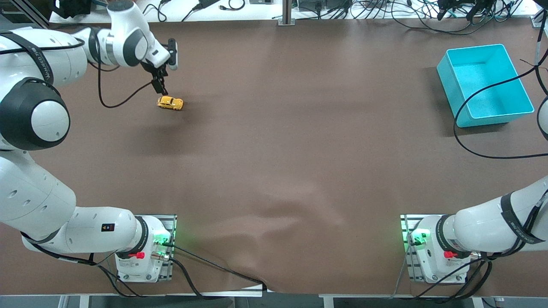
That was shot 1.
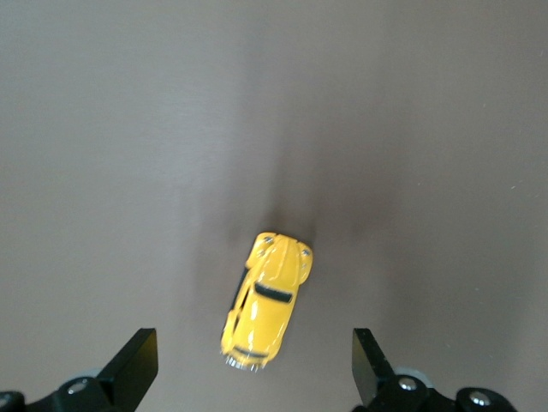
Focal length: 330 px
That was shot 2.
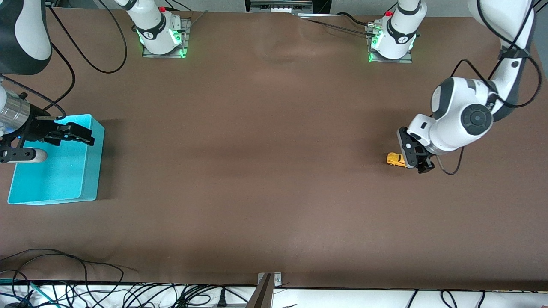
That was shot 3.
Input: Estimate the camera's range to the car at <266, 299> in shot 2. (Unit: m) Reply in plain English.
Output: The photo places the car at <266, 299> in shot 2 at a depth of 0.237 metres.
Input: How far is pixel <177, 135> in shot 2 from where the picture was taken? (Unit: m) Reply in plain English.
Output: The distance from the camera to pixel <177, 135> in shot 2 is 0.248 metres.
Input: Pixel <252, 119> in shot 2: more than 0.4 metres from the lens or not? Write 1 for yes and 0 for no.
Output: 0
